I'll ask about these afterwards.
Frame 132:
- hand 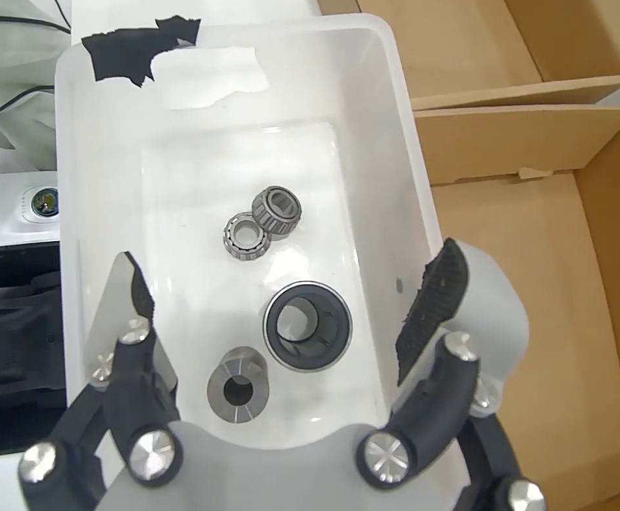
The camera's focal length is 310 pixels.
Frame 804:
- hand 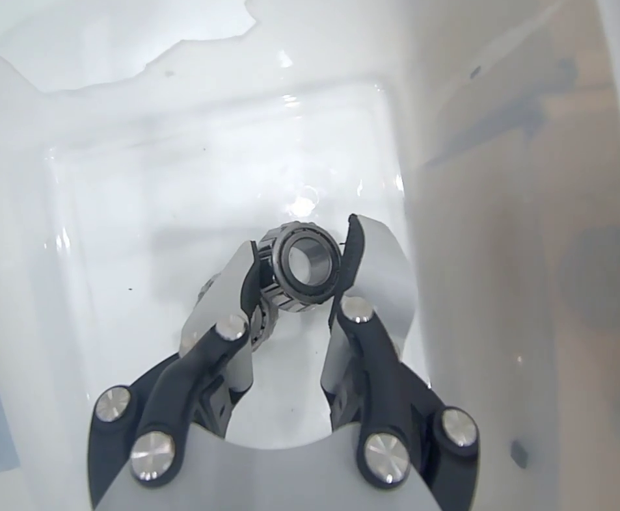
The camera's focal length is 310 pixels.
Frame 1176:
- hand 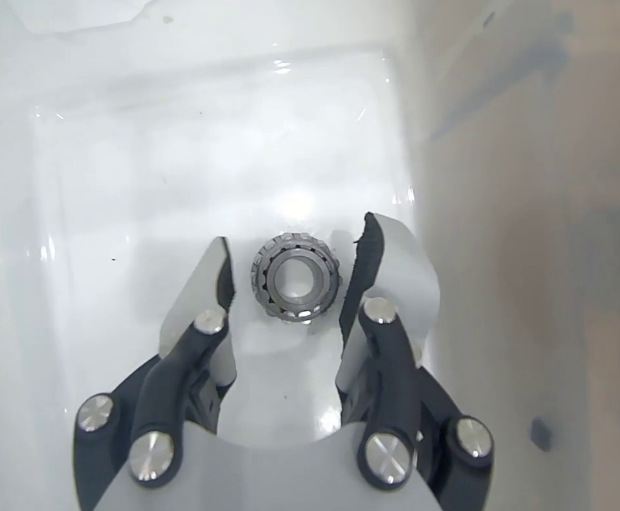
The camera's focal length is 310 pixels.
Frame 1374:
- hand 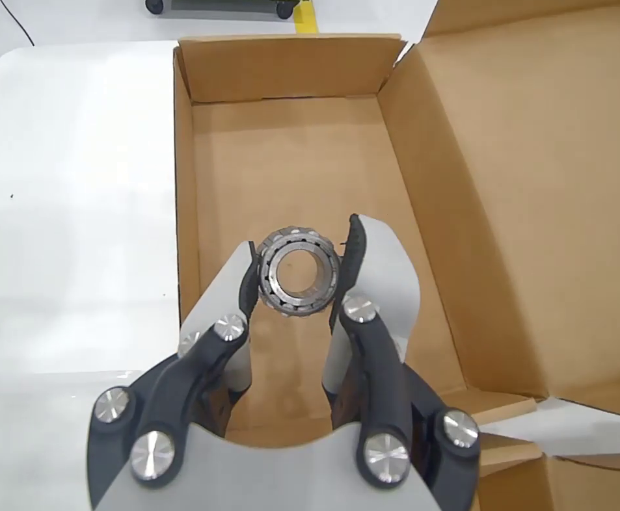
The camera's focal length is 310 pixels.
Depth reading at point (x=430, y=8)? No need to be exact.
132 centimeters.

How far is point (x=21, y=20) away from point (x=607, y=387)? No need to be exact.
181 centimeters.

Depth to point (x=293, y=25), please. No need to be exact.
117 centimeters.

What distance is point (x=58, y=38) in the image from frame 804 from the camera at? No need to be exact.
8 centimeters.

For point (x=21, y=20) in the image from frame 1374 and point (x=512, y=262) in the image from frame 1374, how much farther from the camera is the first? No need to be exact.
78 centimeters.

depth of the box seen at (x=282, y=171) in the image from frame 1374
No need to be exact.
28 centimeters.

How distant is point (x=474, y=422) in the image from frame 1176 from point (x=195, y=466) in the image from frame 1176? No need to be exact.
6 centimeters.

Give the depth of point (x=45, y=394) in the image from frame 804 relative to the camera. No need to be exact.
14 centimeters.

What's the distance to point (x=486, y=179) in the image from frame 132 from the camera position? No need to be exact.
27 centimeters.

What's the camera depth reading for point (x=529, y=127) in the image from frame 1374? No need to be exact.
24 centimeters.

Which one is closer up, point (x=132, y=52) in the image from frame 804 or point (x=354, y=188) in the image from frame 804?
Point (x=132, y=52) in the image from frame 804.

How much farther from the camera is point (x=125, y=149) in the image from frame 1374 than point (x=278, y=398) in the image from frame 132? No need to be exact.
4 centimeters.

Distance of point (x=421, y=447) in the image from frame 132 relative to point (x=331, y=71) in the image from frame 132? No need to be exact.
22 centimeters.

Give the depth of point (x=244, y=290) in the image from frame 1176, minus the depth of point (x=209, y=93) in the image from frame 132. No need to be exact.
-7 centimeters.

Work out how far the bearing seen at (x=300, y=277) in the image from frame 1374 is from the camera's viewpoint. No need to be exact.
25 centimeters.

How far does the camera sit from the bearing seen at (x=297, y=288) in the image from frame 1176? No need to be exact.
13 centimeters.

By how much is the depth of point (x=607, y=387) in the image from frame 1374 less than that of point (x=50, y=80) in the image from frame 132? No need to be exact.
22 centimeters.

